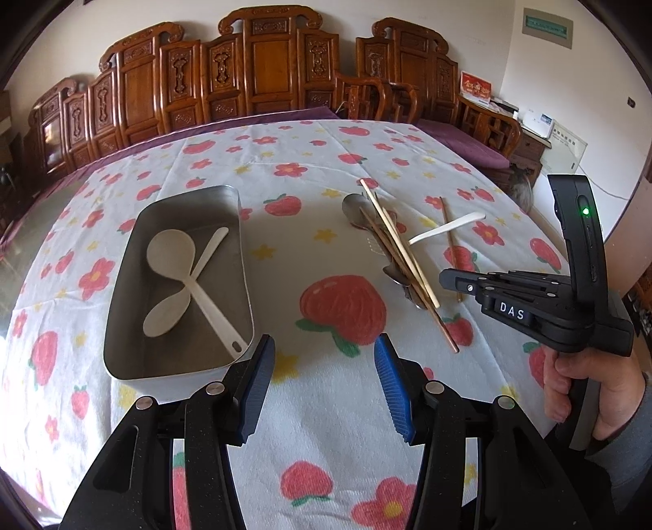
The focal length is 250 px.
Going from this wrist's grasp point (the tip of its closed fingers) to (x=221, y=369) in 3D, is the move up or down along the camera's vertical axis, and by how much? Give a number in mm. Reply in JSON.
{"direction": "down", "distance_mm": 18}

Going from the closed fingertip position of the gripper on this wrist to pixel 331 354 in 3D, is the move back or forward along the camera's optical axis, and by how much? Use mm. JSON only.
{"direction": "forward", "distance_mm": 66}

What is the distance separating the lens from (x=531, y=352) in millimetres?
197

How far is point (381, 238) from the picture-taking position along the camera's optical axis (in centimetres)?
27.8

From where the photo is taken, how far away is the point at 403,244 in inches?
10.46

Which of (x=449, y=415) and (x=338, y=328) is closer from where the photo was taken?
(x=449, y=415)

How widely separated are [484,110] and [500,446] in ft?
5.253

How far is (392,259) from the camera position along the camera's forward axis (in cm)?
26.4

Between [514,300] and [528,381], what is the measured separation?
0.139 metres

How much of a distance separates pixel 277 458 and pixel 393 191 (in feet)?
1.210

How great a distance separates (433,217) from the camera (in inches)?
12.94

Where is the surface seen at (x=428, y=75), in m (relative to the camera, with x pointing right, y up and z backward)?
(0.614, 1.208, -1.037)

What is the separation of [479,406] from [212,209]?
0.981 feet

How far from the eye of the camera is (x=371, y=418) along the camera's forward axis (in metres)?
0.163

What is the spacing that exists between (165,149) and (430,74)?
147.9 centimetres

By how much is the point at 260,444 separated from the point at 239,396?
0.108 metres

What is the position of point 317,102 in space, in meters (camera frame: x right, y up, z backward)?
(-0.044, 0.903, -1.064)

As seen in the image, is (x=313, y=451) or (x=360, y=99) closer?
(x=313, y=451)

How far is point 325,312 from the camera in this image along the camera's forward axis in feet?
0.728

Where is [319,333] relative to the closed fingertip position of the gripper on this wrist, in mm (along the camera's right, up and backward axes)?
(-5, -13, -77)

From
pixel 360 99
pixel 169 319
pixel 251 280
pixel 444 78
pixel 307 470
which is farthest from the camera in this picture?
pixel 444 78

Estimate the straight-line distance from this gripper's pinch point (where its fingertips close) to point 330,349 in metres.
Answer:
0.073

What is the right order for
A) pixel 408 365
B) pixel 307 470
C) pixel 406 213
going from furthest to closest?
pixel 406 213, pixel 307 470, pixel 408 365

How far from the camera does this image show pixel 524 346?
0.662 feet

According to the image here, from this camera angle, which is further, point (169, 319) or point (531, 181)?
point (531, 181)

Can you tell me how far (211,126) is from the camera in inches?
35.80

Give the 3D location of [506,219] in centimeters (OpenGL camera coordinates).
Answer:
(32.4, 10.3, -35.6)
